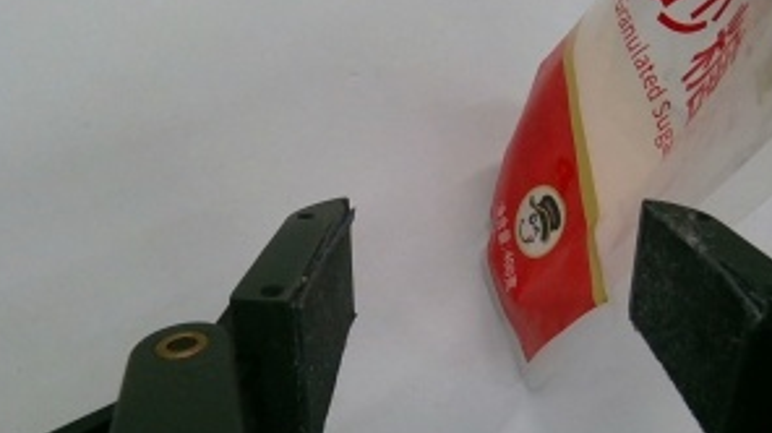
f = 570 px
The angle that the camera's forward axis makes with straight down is 33°.
